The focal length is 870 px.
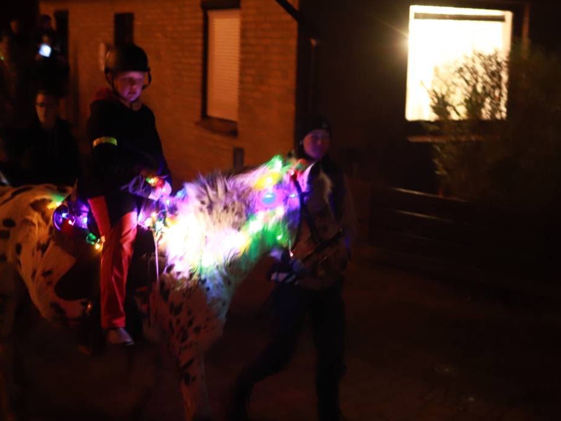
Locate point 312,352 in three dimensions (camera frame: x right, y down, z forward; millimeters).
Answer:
(271, 1213, 7400)

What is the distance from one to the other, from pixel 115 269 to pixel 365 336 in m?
3.39

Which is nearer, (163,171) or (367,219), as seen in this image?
(163,171)

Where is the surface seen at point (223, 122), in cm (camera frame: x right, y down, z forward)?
(-90, -140, 1381)

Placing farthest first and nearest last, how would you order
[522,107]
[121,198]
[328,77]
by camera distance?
1. [328,77]
2. [522,107]
3. [121,198]

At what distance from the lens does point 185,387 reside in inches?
201

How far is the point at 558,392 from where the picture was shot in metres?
6.54

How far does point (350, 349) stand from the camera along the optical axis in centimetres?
738

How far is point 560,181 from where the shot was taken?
30.9ft

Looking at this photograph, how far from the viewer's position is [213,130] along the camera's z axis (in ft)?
44.7

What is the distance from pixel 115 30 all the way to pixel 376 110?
8.37 m

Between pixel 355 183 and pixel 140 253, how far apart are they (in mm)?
5566

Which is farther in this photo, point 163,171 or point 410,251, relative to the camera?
point 410,251

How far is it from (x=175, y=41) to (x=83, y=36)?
5.58 meters

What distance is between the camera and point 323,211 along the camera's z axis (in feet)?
16.7

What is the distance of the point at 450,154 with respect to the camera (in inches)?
396

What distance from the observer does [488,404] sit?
6305 millimetres

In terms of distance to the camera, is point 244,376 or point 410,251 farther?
point 410,251

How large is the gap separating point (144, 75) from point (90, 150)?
632 millimetres

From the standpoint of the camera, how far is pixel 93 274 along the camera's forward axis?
518 centimetres

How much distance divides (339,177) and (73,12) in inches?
659

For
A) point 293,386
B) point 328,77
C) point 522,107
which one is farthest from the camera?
point 328,77

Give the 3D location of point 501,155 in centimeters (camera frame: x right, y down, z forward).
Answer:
(243, -60, 949)
